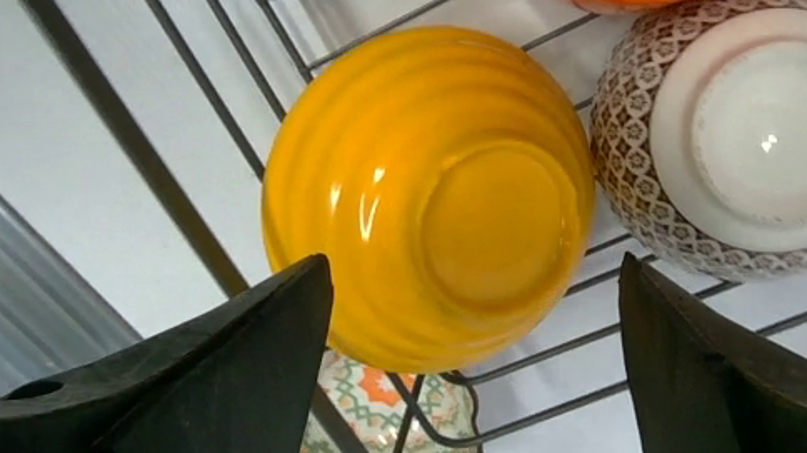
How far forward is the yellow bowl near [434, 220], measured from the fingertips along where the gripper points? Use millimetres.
Around 34 millimetres.
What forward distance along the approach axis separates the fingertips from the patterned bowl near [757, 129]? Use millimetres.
Around 55 millimetres.
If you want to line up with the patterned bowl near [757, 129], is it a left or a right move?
Right.
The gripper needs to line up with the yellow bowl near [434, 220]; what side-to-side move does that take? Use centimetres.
Left 1.2 centimetres.
